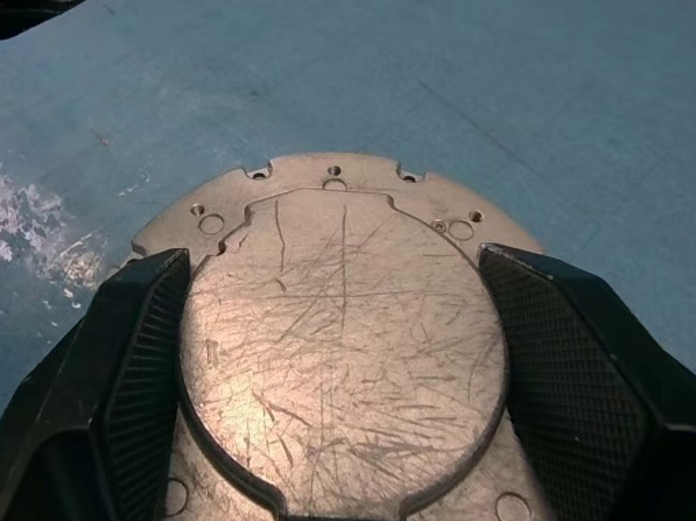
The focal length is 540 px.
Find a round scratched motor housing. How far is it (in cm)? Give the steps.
Location: (344, 358)
Edges: (180, 358), (501, 338)
Size in the image = √((501 - 180)² + (358 - 338)²) = 322 px
Real size ≈ 5.3 cm
Distance = focal length · real size / size in the image = 540 · 5.3 / 322 = 8.9 cm
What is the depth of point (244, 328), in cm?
9.2
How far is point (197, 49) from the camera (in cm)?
23.0
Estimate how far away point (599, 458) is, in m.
0.07
